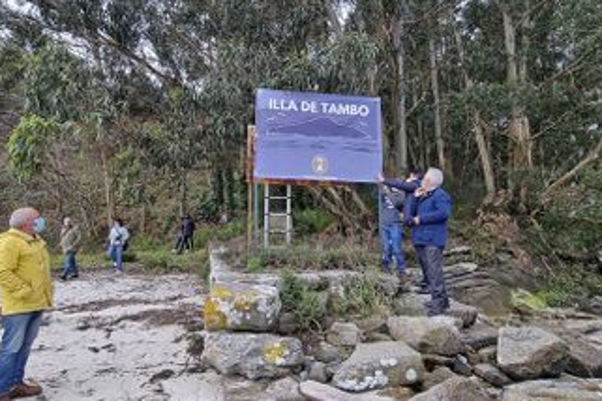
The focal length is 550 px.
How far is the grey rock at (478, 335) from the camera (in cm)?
482.0
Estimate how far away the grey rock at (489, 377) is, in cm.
434.4
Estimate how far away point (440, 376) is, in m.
4.33
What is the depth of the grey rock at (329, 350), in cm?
475.0
